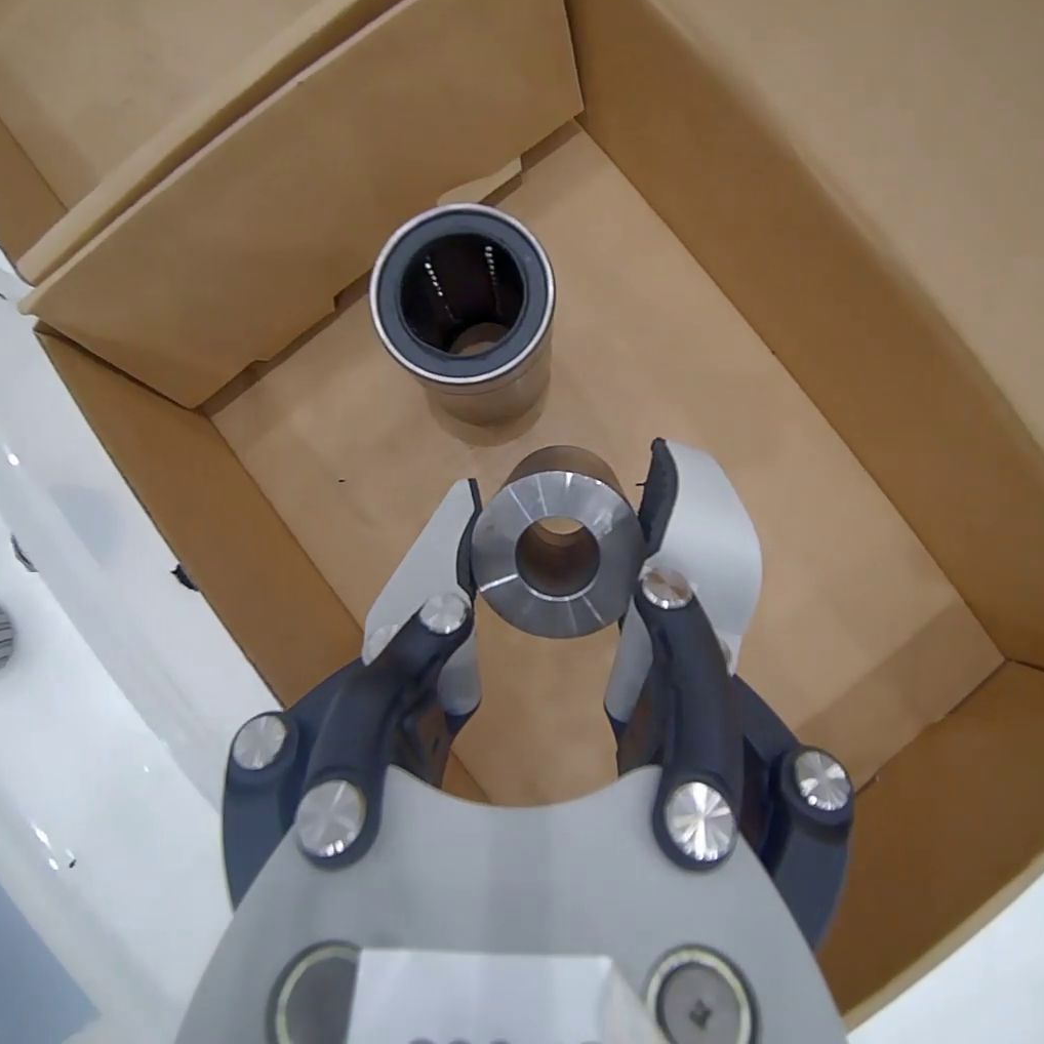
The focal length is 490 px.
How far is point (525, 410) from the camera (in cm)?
19.0
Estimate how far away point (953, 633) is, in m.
0.18
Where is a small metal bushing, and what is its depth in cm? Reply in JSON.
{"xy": [459, 282], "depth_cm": 15.6}
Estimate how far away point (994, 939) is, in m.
0.18
